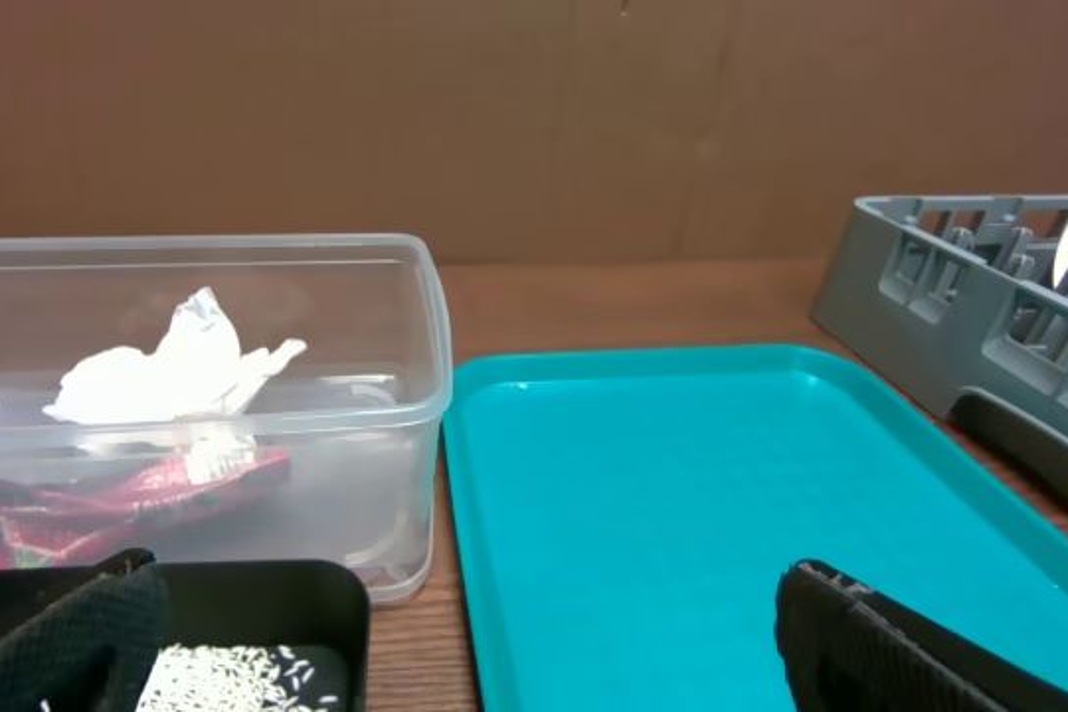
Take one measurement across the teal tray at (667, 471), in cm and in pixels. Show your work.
Actual size ≈ 30.6 cm
Edges: (458, 536), (1047, 522)
Size in pixels = √((1047 - 458)² + (536 - 522)²) = 589 px
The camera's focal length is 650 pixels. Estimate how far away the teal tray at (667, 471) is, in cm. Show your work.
Depth = focal length × actual size / size in pixels = 650 × 30.6 / 589 = 33.8 cm
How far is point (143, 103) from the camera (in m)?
0.53
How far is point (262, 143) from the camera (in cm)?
55.2
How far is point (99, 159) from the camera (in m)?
0.55
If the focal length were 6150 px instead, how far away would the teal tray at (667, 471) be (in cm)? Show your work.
Depth = focal length × actual size / size in pixels = 6150 × 30.6 / 589 = 319.5 cm
